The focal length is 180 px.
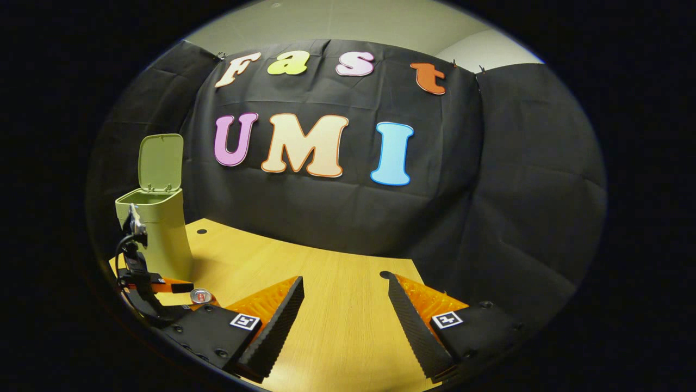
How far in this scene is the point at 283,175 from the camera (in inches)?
27.27

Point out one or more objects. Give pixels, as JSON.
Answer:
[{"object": "bin", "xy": [163, 234]}]

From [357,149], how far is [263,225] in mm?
542

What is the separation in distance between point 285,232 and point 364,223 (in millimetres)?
344

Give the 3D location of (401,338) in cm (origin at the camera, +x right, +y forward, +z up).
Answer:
(12.7, 28.2, -31.2)

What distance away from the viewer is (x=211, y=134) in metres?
0.640

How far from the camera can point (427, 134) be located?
0.621 meters

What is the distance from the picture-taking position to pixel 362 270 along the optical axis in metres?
0.582

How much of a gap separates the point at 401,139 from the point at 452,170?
0.261m

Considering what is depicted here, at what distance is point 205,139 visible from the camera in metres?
0.640

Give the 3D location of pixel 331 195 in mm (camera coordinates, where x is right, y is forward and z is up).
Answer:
(-47, 695, 78)

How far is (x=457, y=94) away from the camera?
586mm

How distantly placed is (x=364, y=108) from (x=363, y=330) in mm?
840

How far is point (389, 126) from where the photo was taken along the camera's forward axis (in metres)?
0.622

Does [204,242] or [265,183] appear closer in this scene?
[204,242]

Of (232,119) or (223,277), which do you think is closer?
(223,277)

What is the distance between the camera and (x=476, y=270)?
603 millimetres
